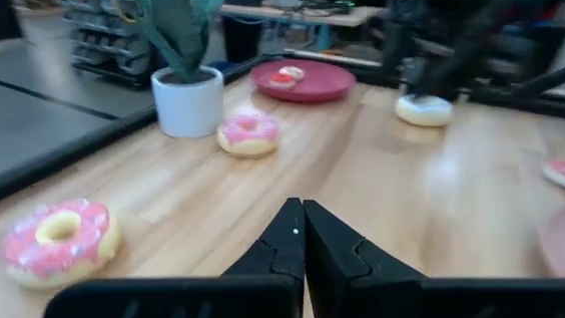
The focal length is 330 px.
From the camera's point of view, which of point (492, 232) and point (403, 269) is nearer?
point (403, 269)

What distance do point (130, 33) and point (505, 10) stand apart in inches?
124.79

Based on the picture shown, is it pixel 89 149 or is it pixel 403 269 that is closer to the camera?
pixel 403 269

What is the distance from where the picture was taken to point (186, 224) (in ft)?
1.002

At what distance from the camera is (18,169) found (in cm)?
33.7

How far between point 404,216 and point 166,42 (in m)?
0.335

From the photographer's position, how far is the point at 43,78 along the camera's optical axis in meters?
3.237

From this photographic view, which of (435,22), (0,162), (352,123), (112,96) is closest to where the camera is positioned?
(435,22)

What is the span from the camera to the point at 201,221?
0.310 meters

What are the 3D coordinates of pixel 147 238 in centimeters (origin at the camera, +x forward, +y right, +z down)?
(28.8, -12.2, 7.1)

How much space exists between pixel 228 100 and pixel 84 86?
319.3cm

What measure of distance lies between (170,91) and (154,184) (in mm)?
128

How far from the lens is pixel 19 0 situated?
3.928m

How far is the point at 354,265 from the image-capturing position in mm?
64

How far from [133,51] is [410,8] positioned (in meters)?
3.093

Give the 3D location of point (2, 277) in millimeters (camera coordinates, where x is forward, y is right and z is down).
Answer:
(246, -221, 93)

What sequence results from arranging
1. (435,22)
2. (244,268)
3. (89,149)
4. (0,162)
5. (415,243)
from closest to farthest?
(244,268) < (415,243) < (435,22) < (89,149) < (0,162)

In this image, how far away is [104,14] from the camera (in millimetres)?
2891

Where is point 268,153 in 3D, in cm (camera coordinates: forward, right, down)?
(42.1, -1.8, -0.6)

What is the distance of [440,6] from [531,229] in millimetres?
252

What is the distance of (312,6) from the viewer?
7.576 feet

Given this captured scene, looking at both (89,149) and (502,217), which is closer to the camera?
(502,217)

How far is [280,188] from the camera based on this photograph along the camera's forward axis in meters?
0.360
